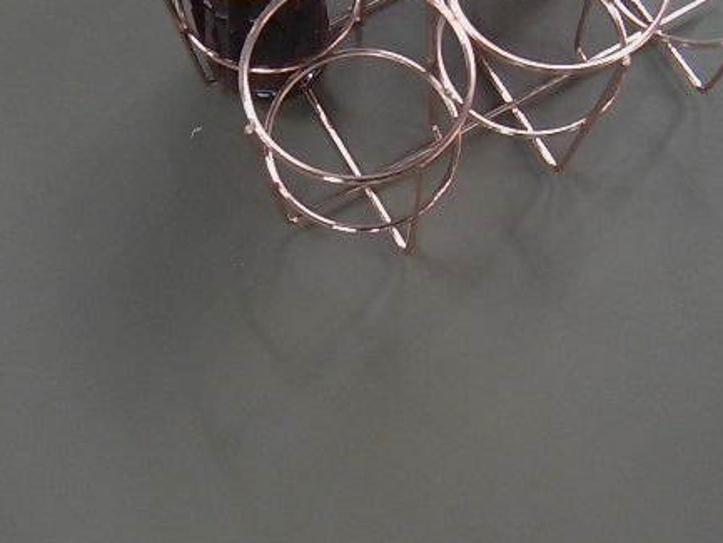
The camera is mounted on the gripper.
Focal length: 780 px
The distance from the camera to the point at (408, 10) comes out to 43.0 cm.
From the point at (326, 406) to the point at (414, 144) it is 14.4 cm.
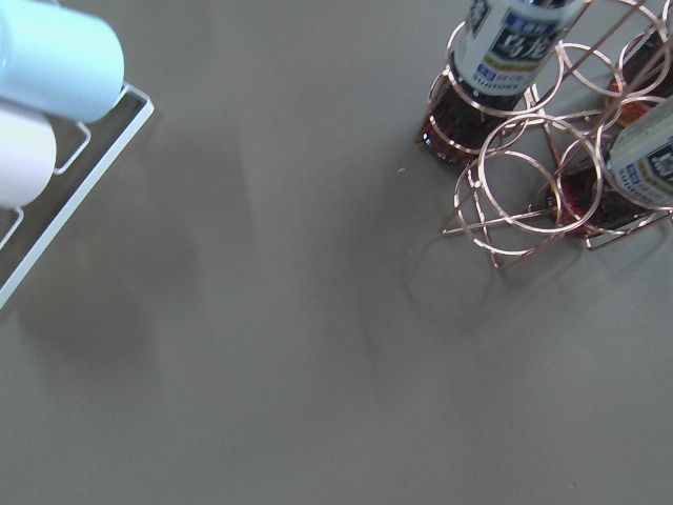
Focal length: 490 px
The distance from the camera to the point at (76, 265) comes out to 43.5 cm.
From the point at (76, 265) to the point at (584, 79) it is 52.1 cm.
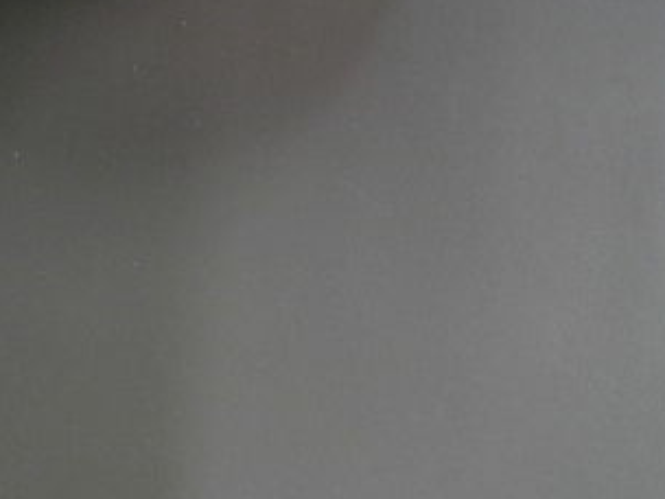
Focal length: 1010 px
The distance from the camera to the point at (477, 99) comes out to 36.8 cm.
From the point at (650, 230) to the point at (477, 99) it is 7.9 cm.
